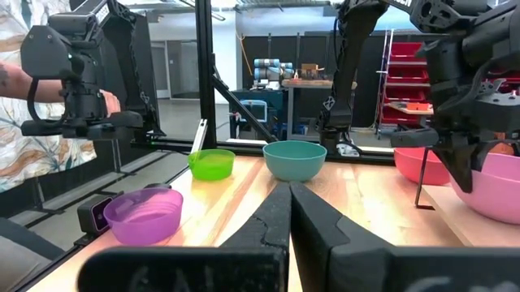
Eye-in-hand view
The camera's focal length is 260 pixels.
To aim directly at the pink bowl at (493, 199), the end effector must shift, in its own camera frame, down.
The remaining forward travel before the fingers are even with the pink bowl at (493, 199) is 19.5 centimetres.
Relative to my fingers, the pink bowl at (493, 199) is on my right.
